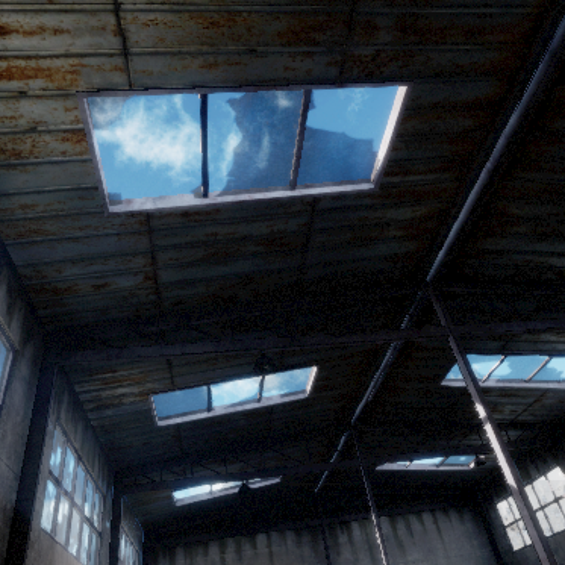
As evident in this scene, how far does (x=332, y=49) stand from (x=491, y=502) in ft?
76.6

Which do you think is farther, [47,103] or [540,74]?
[540,74]

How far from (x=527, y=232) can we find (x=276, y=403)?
8162 mm

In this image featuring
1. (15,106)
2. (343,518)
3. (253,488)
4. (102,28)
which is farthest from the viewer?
(343,518)

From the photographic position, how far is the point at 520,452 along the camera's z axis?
20.4 meters

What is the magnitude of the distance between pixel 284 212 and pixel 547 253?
6198 millimetres

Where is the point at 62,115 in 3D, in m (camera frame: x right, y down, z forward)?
(-2.72, -2.06, 5.98)

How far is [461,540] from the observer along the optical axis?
22824mm

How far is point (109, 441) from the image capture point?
44.4 ft

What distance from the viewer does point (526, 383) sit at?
613 inches

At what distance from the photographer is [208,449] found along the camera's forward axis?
15.8 m

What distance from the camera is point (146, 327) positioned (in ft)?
30.9

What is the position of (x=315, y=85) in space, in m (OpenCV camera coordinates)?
(0.45, -2.64, 6.47)

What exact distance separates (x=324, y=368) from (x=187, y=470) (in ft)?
23.1

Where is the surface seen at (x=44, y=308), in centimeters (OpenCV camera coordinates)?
(-423, 46, 861)

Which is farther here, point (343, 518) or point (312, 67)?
point (343, 518)

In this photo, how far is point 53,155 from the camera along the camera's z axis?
6358mm

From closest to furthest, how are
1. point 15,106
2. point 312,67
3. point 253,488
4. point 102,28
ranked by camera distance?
point 102,28 < point 15,106 < point 312,67 < point 253,488

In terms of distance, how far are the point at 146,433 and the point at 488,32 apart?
12426mm

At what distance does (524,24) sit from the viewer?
21.6 feet

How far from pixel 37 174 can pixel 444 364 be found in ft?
38.6

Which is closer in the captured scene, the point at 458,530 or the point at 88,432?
the point at 88,432

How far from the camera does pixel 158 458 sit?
50.3 ft
